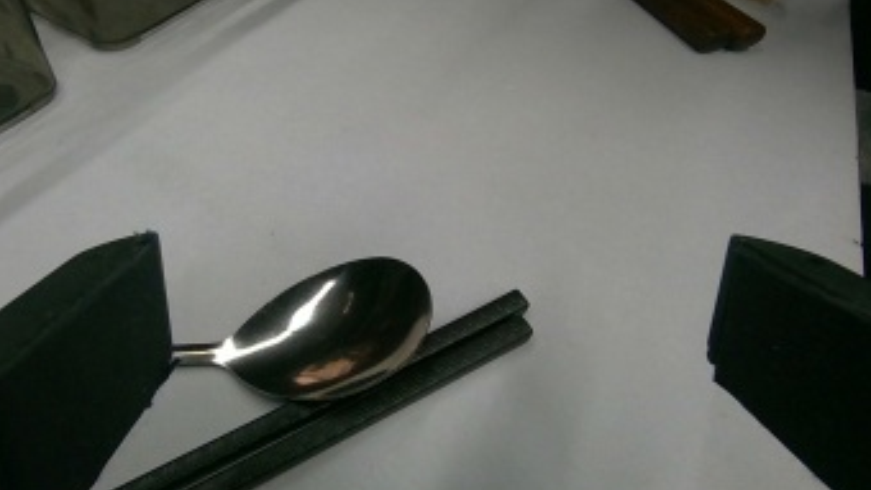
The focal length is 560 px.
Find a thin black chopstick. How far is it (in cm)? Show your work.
Position in the image: (277, 439)
Edge pixels: (296, 404), (319, 450)
Size in the image = sqrt((319 - 296)**2 + (450 - 404)**2) = 51 px
True size ~ 1.2 cm
Distance from the camera = focal length * true size / size in the image = 560 * 1.2 / 51 = 13.2 cm
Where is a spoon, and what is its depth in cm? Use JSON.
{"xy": [334, 334], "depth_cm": 13.4}
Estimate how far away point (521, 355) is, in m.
0.149
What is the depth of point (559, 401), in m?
0.142
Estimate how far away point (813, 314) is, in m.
0.065
